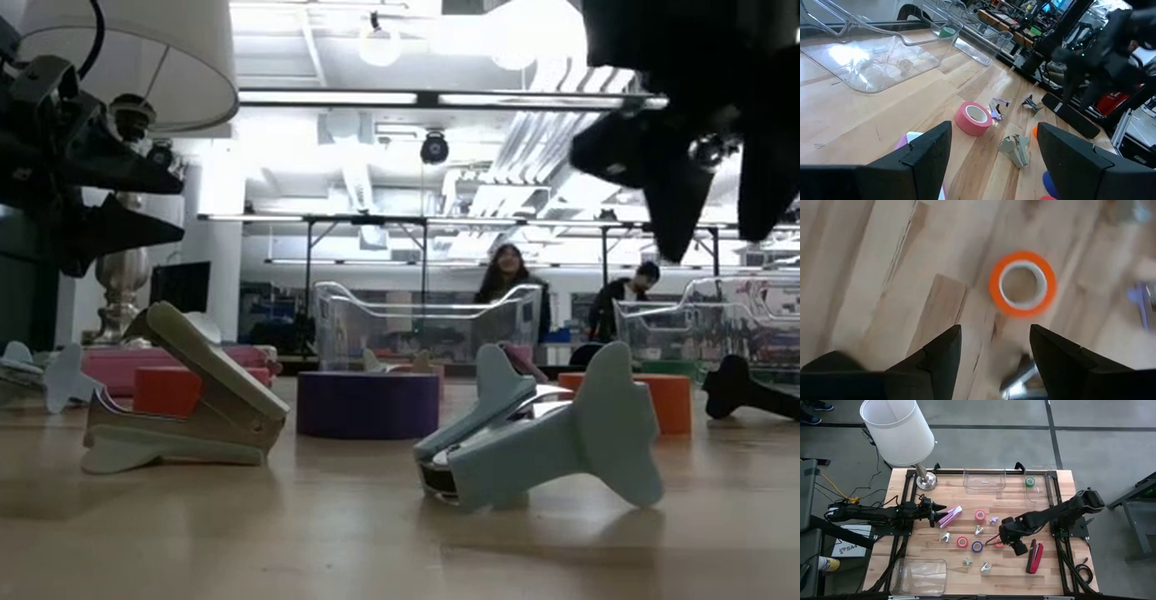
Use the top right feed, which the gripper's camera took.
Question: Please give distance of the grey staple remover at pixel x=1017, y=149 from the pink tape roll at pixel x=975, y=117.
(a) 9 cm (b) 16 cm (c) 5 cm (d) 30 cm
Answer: a

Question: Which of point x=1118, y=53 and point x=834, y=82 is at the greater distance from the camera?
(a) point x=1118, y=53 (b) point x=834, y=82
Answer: a

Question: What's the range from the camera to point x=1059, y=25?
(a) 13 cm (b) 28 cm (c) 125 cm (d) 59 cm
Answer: d

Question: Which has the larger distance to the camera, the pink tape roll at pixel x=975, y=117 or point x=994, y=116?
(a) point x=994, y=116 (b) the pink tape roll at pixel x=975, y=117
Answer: a

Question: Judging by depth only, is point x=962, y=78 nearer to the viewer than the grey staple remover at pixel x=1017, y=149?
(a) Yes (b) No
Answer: b

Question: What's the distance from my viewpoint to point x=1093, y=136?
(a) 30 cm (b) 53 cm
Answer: b

